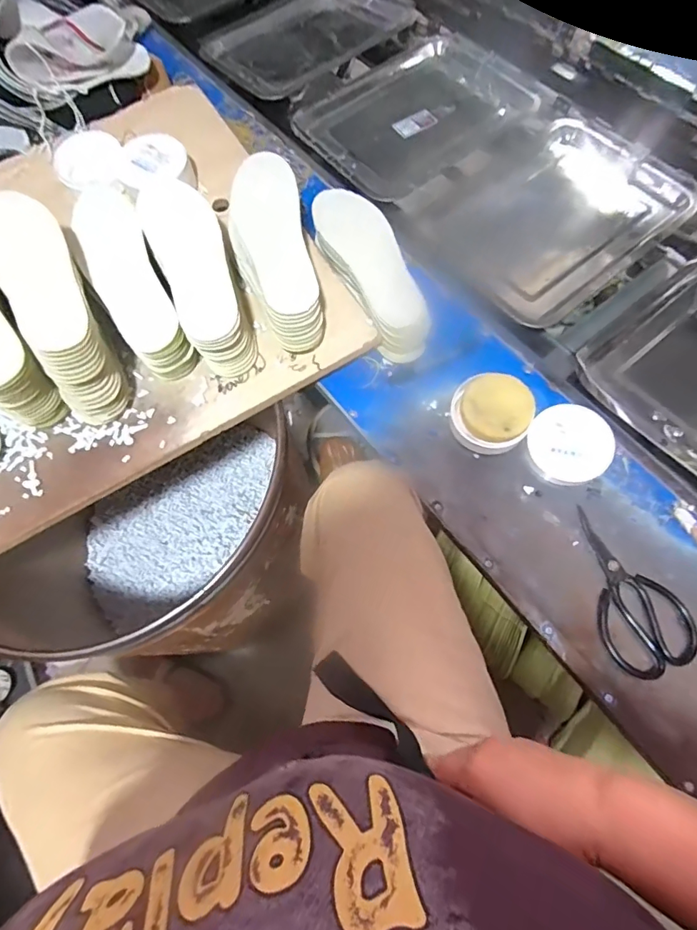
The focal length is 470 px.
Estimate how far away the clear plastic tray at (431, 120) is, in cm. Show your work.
Endpoints: (335, 169), (502, 59)
Actual span ≈ 33.8 cm
Span in pixels = √((502 − 335)² + (169 − 59)²) = 200 px
Depth = focal length × actual span / span in pixels = 470 × 33.8 / 200 = 79.4 cm
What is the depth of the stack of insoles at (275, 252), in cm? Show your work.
Endpoints: (250, 155), (294, 354)
Actual span ≈ 27.3 cm
Span in pixels = √((294 − 250)² + (354 − 155)²) = 204 px
Depth = focal length × actual span / span in pixels = 470 × 27.3 / 204 = 62.9 cm
